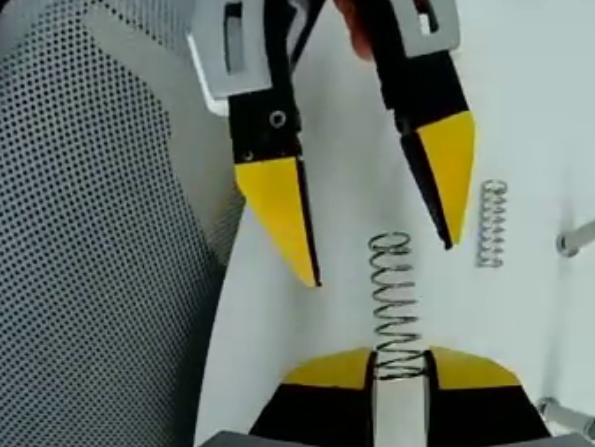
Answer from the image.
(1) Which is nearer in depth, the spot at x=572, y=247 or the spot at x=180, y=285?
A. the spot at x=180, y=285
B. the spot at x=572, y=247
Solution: B
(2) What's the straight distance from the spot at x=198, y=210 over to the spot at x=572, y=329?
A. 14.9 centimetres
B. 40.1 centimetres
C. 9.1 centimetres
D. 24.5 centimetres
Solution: D
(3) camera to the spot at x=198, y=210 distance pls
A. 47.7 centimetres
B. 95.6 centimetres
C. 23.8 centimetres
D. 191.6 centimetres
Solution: C
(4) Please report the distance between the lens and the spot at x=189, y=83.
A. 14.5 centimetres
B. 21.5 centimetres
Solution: B
